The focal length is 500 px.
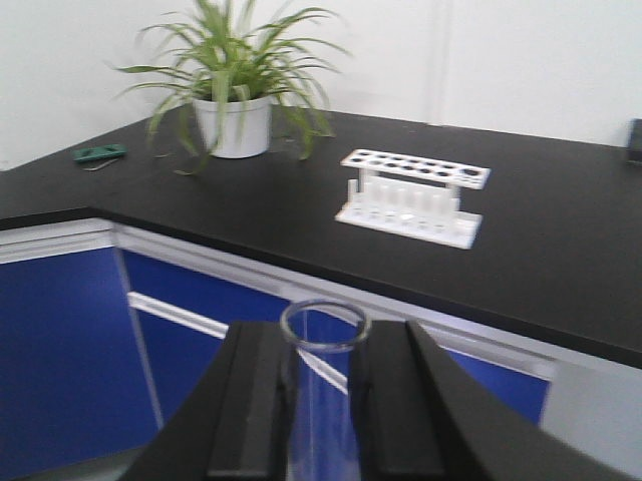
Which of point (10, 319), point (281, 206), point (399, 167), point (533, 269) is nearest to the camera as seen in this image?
point (533, 269)

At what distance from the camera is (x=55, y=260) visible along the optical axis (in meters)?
0.946

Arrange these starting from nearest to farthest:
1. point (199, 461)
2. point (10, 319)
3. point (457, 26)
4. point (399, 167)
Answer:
point (199, 461) < point (399, 167) < point (10, 319) < point (457, 26)

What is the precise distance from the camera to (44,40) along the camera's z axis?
1058 mm

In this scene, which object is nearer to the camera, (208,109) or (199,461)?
(199,461)

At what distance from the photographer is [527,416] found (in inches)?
27.65

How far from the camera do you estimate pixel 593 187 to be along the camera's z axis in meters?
0.933

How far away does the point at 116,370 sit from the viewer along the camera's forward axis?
3.622ft

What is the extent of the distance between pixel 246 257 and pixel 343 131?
569 millimetres

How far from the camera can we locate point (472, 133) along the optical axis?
1218 mm

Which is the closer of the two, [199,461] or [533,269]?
[199,461]

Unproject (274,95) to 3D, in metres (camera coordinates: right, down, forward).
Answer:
(-0.104, -0.283, 1.101)

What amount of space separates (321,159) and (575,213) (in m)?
0.503

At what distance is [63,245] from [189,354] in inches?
12.76

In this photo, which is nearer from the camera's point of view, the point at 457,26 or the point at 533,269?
the point at 533,269

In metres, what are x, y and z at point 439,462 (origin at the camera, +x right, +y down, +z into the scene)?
(0.018, 0.036, 0.075)

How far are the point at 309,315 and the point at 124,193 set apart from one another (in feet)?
2.957

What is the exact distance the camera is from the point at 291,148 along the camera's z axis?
1.134 m

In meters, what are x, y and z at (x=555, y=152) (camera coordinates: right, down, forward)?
(0.512, -0.155, 1.097)

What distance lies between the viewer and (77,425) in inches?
44.91

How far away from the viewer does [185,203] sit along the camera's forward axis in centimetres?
89.9

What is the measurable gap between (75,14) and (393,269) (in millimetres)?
930

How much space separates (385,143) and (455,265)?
1.706 feet
